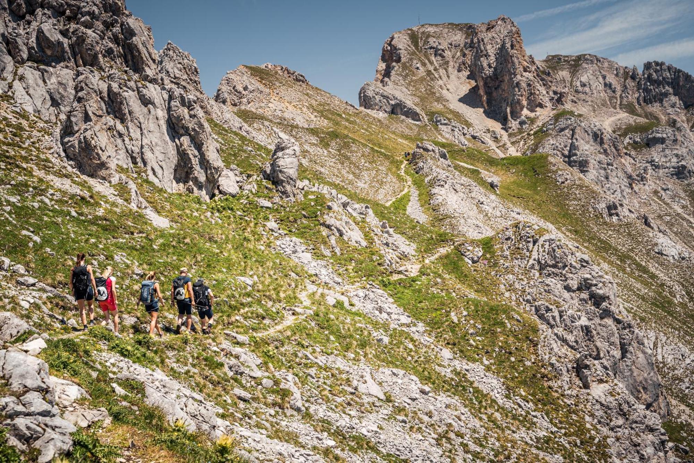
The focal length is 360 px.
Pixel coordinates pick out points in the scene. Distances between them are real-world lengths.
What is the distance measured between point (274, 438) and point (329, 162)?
58.8m

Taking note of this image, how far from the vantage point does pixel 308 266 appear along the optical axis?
30.5 m

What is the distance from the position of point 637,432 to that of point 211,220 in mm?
37302

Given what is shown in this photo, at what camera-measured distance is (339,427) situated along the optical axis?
1509 cm

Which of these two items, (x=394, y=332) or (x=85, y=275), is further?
(x=394, y=332)

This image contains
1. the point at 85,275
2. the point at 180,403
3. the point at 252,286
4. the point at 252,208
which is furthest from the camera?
the point at 252,208

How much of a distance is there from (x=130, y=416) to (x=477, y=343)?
84.7 feet

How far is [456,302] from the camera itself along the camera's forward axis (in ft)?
107

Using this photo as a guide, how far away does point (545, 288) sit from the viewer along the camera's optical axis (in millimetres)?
37250

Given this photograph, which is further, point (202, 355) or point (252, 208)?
point (252, 208)

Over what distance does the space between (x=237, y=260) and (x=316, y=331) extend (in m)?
8.09

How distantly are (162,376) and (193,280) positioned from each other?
8.96m

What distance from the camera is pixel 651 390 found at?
123 ft

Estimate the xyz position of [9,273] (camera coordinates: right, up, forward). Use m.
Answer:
(-12.99, -1.62, 13.80)

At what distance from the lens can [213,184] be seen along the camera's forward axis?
35406 millimetres

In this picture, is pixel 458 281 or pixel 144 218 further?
pixel 458 281

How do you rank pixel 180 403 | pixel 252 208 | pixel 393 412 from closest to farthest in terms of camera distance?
pixel 180 403 < pixel 393 412 < pixel 252 208

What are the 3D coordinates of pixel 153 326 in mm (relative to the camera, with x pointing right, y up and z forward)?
(-7923, -3887, 14695)

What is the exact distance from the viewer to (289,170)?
39562 millimetres

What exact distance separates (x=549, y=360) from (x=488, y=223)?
29664 millimetres

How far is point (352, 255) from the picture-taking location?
112ft

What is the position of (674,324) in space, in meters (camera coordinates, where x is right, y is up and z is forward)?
(57.75, -16.42, 63.25)

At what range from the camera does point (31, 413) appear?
679cm
